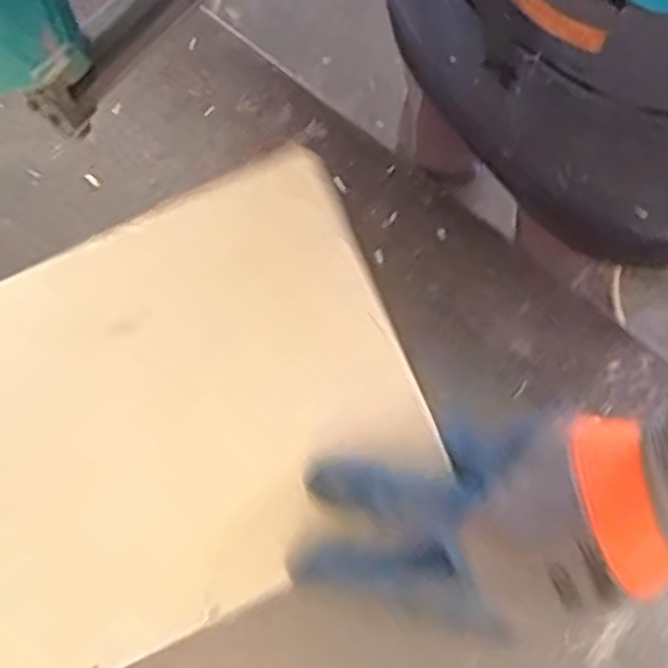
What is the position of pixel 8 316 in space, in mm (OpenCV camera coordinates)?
(-169, -14, 444)

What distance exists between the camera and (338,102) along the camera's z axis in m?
1.365

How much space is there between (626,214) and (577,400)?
0.568 ft

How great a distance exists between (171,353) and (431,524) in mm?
163

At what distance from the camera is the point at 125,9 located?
36.6 cm

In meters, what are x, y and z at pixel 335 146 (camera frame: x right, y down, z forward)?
(0.002, -0.141, 0.569)

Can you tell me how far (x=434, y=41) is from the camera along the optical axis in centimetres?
58.2

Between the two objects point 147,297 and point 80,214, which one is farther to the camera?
point 80,214

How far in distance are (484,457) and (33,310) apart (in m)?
0.248

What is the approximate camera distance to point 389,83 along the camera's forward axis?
1385 millimetres

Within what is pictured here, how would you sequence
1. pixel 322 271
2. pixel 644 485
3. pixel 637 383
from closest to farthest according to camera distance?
pixel 644 485 < pixel 322 271 < pixel 637 383

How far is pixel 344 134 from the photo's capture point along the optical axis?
0.570 metres

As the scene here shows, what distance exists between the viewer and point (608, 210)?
612 mm

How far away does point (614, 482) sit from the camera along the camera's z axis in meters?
0.352

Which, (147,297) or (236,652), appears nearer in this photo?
(147,297)

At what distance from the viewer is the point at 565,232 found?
2.376 feet

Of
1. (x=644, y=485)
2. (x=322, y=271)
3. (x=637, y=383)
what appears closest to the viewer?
(x=644, y=485)

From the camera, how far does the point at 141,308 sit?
1.448 feet

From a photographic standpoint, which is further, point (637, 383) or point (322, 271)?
point (637, 383)

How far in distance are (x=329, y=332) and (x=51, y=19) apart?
207 millimetres

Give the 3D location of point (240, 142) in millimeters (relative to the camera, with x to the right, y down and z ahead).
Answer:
(-67, -144, 572)

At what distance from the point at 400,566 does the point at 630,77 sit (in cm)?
28.6

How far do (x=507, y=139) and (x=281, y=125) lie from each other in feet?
0.588
